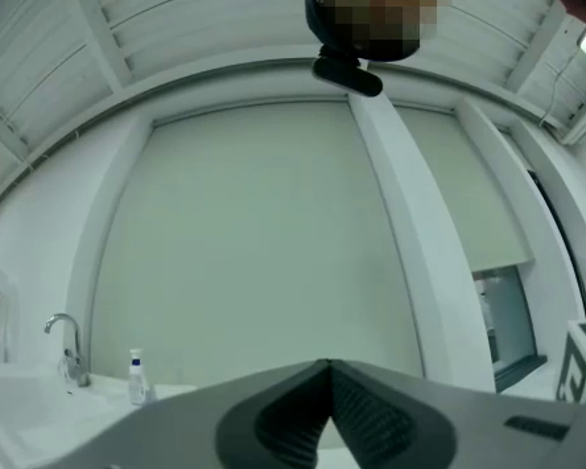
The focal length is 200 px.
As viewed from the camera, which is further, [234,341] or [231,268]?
[231,268]

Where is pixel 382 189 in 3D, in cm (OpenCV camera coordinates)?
(45.8, -24.8, 97.7)

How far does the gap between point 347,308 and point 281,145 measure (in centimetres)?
96.8

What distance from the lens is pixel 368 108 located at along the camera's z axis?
1.069 m

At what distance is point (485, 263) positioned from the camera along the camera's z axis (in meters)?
0.763

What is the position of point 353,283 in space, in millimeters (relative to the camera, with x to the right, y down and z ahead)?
(253, 207, 800)

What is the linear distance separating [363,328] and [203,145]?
1.365m

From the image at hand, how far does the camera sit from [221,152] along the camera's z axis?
118.0 cm

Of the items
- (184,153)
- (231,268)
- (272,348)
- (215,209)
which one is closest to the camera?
(272,348)

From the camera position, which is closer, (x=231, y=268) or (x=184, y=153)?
(x=231, y=268)

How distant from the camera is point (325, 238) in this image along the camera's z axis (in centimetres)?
89.6

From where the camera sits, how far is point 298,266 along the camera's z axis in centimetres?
85.0

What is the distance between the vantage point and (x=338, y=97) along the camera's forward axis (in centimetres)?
137.0

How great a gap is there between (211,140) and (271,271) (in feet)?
3.126

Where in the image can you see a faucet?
(74,370)

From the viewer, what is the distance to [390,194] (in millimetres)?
897

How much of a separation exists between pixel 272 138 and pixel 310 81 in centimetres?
62.0

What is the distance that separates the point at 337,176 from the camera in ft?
3.425
